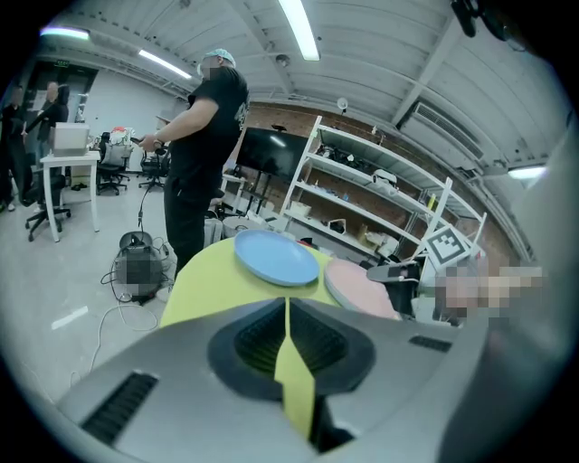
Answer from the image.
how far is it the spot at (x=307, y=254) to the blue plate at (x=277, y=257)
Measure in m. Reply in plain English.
That's roughly 0.104m.

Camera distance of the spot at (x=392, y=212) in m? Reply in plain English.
Depth: 1.935m.

